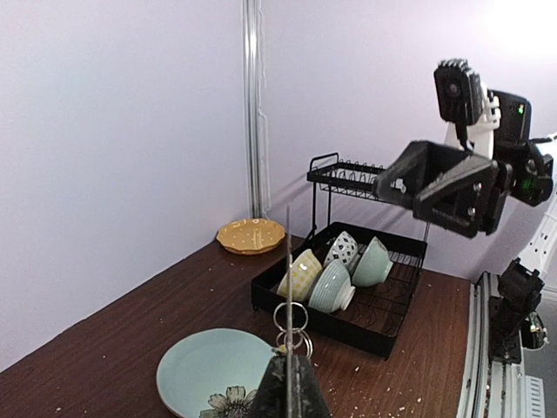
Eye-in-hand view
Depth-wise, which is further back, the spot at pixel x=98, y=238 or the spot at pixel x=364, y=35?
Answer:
the spot at pixel x=364, y=35
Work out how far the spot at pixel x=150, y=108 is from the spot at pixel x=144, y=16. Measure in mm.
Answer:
216 mm
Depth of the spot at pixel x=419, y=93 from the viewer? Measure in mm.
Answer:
607 mm
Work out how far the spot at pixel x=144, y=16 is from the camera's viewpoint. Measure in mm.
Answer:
482 mm
